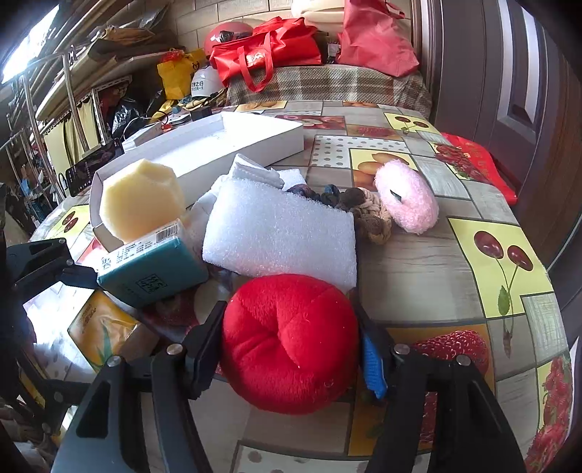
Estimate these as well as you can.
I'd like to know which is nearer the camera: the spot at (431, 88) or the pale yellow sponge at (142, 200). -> the pale yellow sponge at (142, 200)
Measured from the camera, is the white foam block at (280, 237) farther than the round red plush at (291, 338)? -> yes
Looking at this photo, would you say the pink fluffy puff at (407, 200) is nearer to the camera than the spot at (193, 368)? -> no
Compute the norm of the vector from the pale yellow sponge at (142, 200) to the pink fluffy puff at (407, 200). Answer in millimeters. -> roughly 188 millimeters
